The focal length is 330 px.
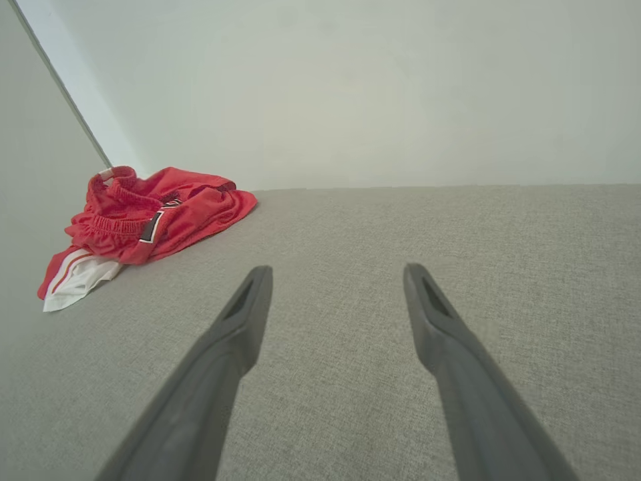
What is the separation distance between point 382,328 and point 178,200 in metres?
0.39

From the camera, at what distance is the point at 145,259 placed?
44.7 cm

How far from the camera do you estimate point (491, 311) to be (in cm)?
20.0

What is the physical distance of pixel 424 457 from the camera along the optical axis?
147 mm

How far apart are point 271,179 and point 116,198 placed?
0.39 m

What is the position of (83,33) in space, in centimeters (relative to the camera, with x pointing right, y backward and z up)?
(-62.2, -93.3, 54.6)

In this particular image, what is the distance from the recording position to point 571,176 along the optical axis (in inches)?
18.19

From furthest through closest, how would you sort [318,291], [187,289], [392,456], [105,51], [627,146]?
[105,51] > [627,146] > [187,289] > [318,291] > [392,456]

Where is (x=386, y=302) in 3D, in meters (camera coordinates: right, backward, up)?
(0.049, -0.238, -0.046)

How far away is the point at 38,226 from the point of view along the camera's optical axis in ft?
3.00

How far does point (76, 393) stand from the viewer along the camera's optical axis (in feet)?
0.95

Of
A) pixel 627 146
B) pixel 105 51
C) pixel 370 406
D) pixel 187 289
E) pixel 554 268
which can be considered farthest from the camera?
pixel 105 51

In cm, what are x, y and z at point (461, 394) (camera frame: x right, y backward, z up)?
(3.1, -6.7, -3.4)

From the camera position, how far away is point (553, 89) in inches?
16.92

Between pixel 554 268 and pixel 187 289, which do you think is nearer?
pixel 554 268

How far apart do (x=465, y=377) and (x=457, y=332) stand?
13mm

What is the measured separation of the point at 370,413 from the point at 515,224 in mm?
207

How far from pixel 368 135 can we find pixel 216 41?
37.3 cm

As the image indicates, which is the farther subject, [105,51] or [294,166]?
[105,51]

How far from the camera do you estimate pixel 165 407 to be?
0.06 meters

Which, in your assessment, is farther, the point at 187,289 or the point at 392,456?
the point at 187,289

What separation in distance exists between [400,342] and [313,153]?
1.873 feet

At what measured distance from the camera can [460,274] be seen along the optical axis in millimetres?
238
